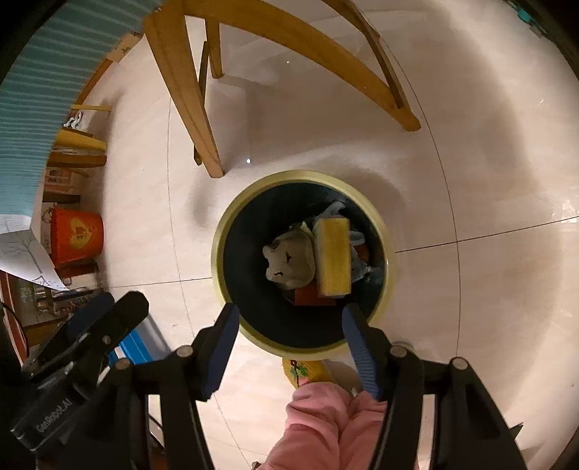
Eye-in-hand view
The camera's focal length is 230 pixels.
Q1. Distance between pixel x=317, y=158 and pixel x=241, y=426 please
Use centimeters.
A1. 93

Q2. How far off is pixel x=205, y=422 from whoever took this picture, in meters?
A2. 0.67

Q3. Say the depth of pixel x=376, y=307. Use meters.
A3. 0.23

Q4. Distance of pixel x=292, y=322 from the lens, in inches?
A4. 13

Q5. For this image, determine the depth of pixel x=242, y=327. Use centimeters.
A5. 28

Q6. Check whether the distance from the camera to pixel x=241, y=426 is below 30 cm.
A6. No

